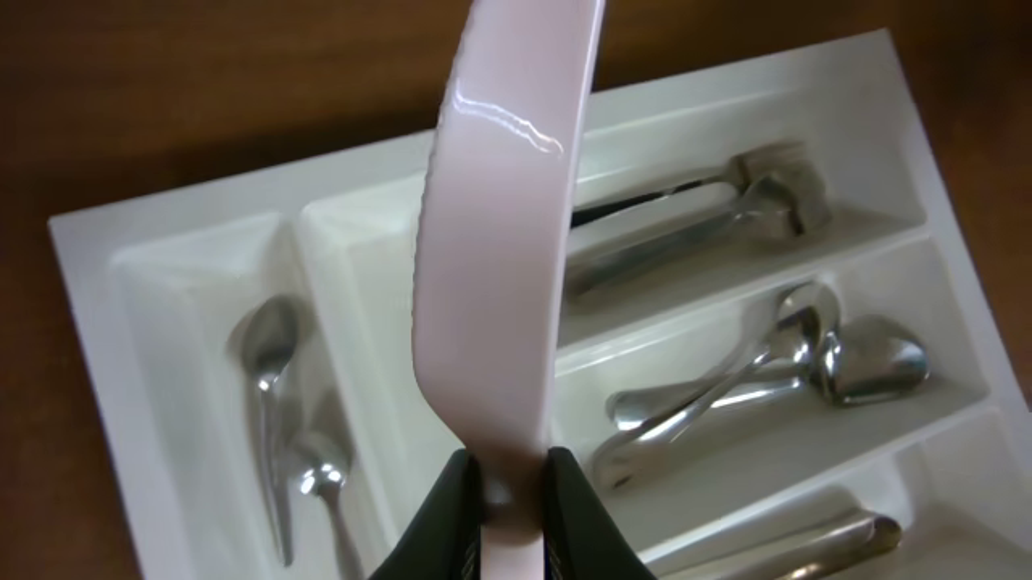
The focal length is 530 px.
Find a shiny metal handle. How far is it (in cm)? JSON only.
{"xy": [636, 405], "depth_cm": 29.7}
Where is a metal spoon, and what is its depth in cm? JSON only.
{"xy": [868, 364], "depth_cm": 30.5}
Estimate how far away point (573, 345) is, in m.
0.25
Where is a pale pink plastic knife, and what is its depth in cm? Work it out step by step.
Position in the image: (463, 268)
Opposite edges: (415, 275), (559, 290)
Size in pixels = √((559 − 415)² + (290 − 275)²) = 145 px
True size ≈ 2.1 cm
Depth = focal length × true size ÷ size in pixels = 530 × 2.1 ÷ 145 = 7.7 cm
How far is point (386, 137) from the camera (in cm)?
29.3
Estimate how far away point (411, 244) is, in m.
0.28
